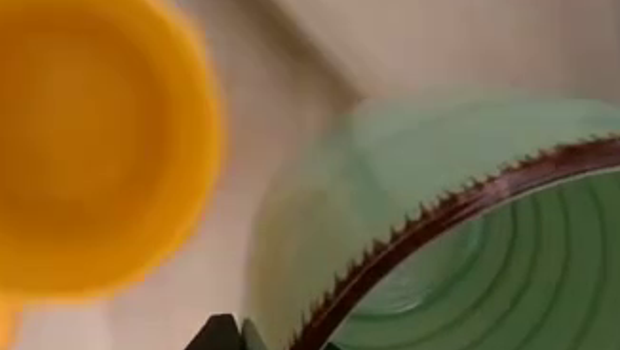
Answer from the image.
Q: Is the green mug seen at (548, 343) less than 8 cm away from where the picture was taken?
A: no
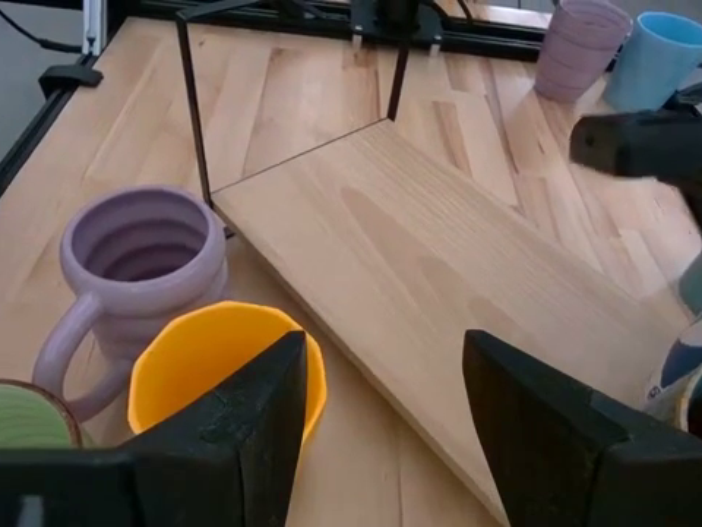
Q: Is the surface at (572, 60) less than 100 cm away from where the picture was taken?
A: yes
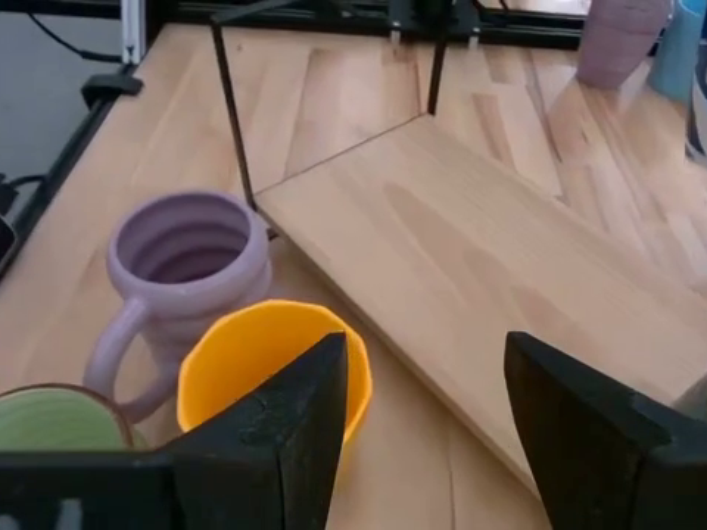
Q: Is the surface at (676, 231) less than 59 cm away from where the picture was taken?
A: yes
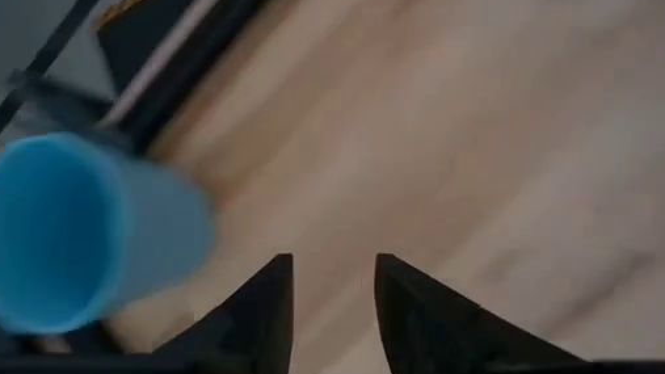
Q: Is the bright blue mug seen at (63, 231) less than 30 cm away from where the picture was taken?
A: yes
